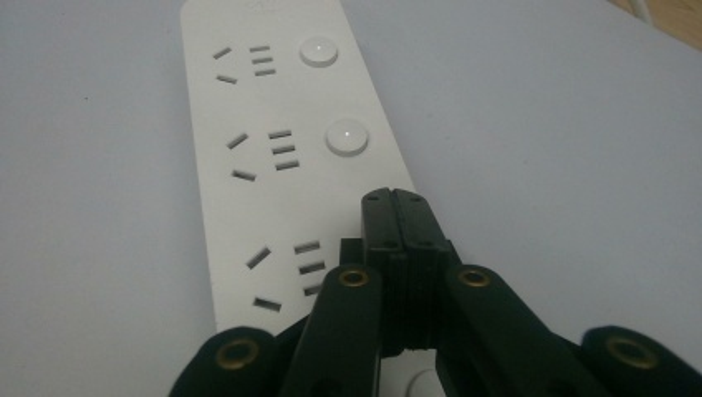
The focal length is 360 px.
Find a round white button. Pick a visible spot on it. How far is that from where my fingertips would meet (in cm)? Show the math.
Where the fingertips would meet: pixel (379, 219), depth ~ 11.2 cm
Round white button: pixel (346, 136), depth ~ 12.5 cm
Ahead = object depth - fingertip depth = 12.5 - 11.2 = 1.3 cm
Right of the fingertips ~ -1.0 cm
Down from the fingertips ~ -2.8 cm
Distance = sqrt(ahead**2 + right**2 + down**2) = sqrt(1.3**2 + (-1.0)**2 + (-2.8)**2) = 3.2 cm
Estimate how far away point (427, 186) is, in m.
0.156
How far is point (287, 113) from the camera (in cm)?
13.0
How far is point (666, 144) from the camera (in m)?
0.180
